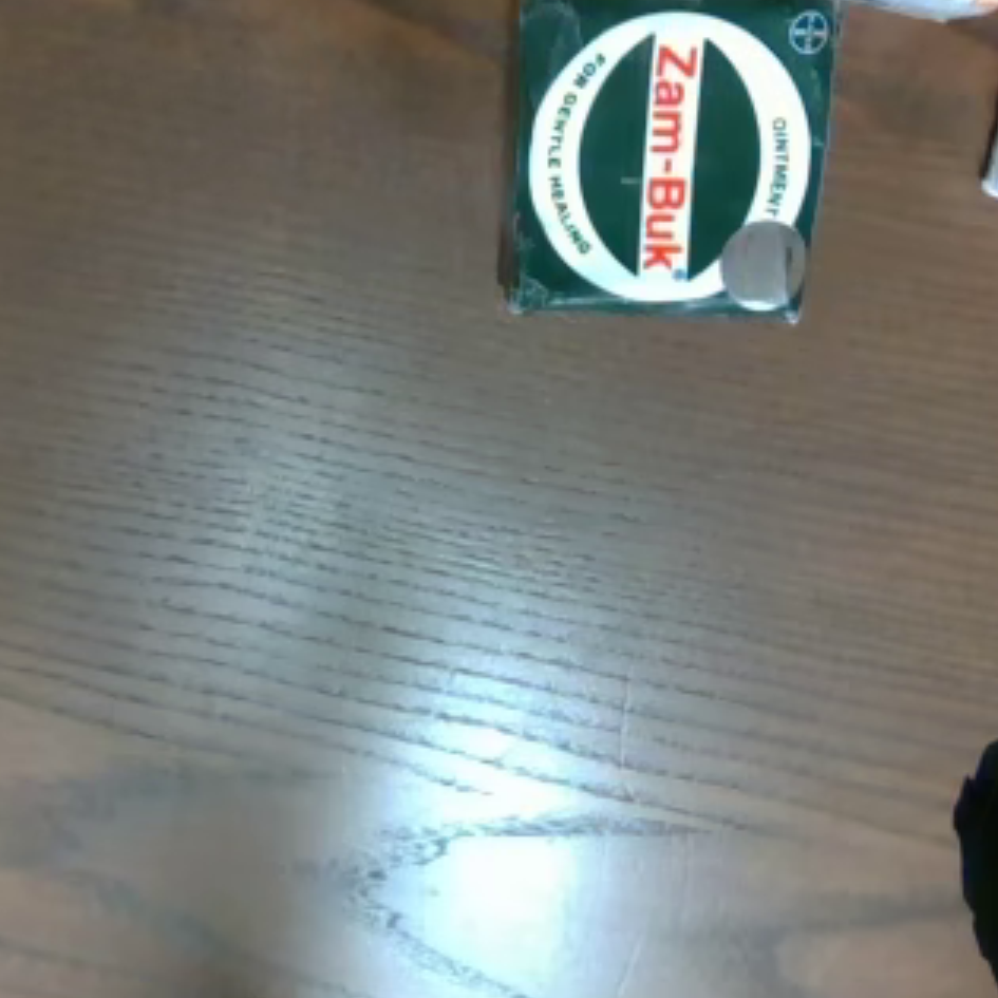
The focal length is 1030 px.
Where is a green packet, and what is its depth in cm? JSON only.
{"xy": [673, 131], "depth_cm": 20.0}
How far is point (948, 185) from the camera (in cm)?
22.4
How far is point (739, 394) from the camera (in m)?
0.238
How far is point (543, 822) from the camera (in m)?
0.272
